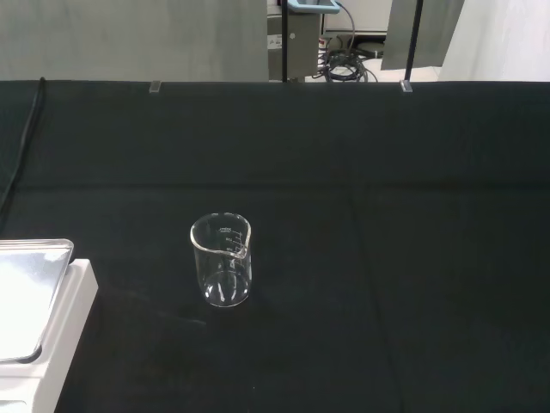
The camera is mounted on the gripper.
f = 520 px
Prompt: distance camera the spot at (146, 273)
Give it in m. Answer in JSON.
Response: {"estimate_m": 0.667}

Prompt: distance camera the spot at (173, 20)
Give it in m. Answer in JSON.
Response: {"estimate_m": 1.510}

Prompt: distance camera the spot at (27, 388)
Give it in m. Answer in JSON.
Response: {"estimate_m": 0.484}

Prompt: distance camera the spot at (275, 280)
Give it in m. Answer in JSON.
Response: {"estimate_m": 0.660}

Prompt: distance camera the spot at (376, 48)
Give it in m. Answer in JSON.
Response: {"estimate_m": 2.604}

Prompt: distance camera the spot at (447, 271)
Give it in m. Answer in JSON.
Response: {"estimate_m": 0.672}

